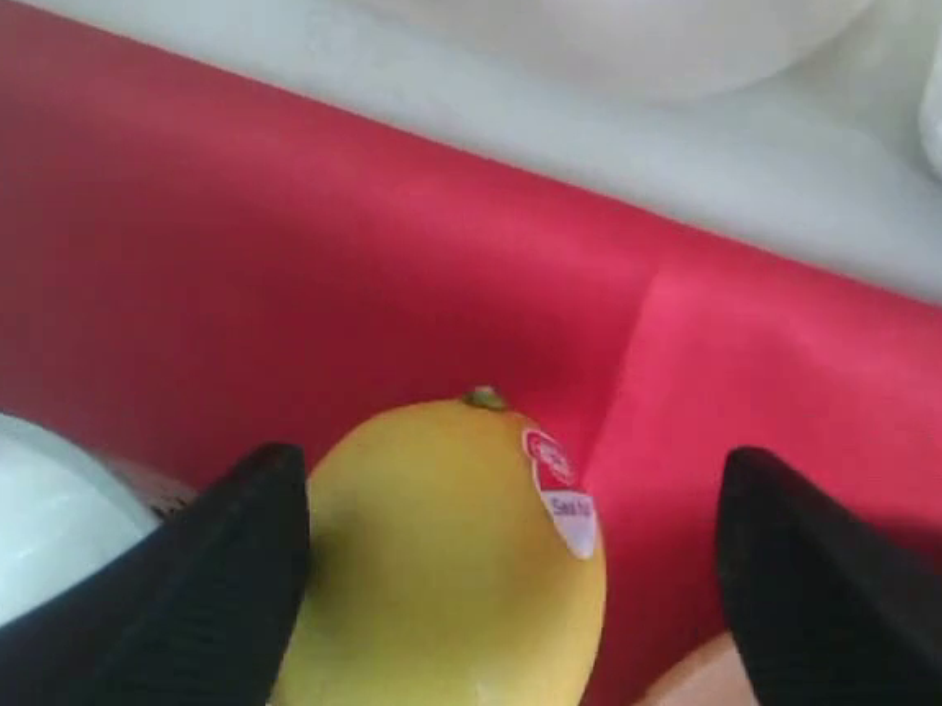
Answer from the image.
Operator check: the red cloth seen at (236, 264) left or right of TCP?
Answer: Left.
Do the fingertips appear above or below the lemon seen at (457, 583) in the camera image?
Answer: The fingertips appear above the lemon seen at (457, 583) in the camera image.
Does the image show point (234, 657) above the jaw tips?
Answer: No.
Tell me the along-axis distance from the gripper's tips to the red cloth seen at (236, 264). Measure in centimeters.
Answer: That'd be 7.2 cm.
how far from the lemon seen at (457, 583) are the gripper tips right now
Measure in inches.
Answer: The gap is 0.6 in.
